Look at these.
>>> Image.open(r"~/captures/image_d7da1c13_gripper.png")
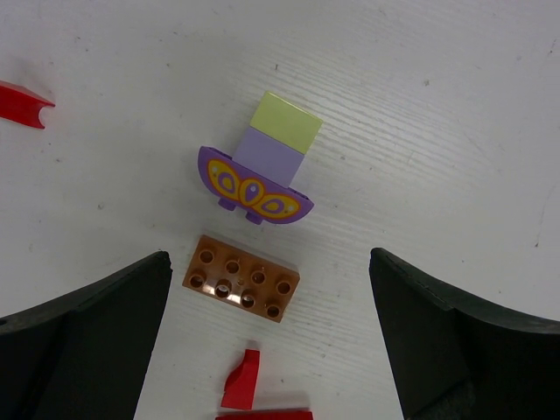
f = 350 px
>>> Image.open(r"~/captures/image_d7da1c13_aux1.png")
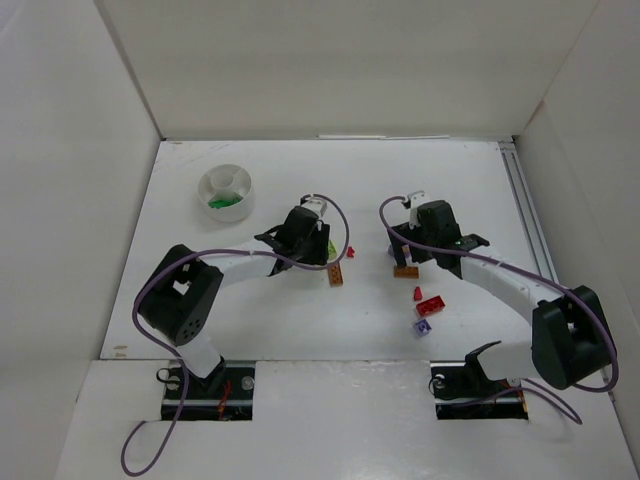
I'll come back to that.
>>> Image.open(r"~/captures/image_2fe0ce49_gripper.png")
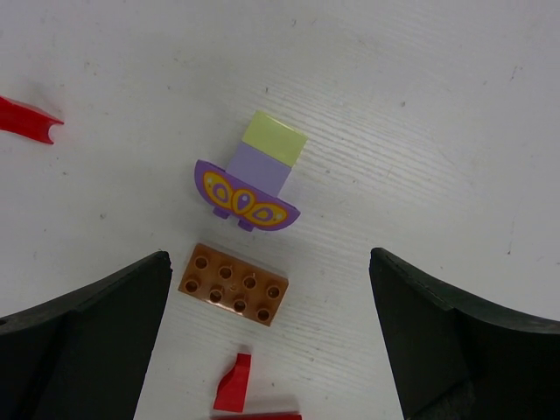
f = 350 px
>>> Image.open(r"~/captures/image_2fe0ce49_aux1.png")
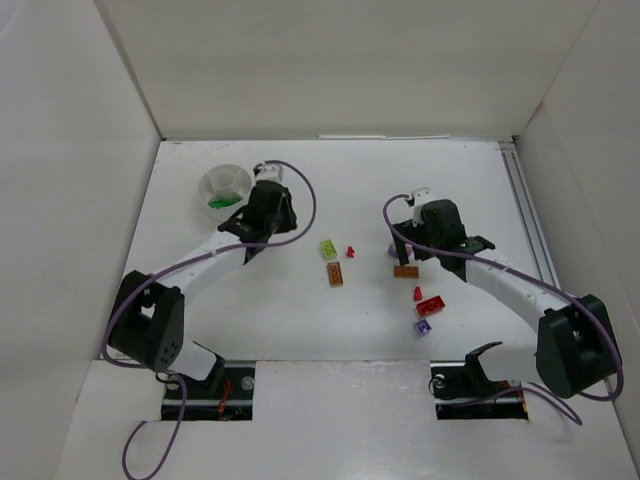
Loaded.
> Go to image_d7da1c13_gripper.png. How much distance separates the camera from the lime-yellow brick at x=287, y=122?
I'd estimate 16.9 cm.
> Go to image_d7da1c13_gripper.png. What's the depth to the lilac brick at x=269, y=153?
It's roughly 17.1 cm from the lens.
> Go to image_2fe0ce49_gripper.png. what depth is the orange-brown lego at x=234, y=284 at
The depth is 21.5 cm.
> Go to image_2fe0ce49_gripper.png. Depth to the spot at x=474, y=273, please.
Roughly 23.4 cm.
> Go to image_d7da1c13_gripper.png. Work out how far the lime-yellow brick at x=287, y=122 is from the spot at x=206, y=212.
Approximately 7.4 cm.
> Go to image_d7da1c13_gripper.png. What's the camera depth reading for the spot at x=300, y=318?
21.9 cm, roughly.
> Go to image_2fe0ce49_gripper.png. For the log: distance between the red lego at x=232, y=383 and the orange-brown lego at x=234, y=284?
Around 6.4 cm, point to point.
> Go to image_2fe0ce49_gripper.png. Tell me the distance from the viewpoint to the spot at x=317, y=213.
Maybe 22.4 cm.
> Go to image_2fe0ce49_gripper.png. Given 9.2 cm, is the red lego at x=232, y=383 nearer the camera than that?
no
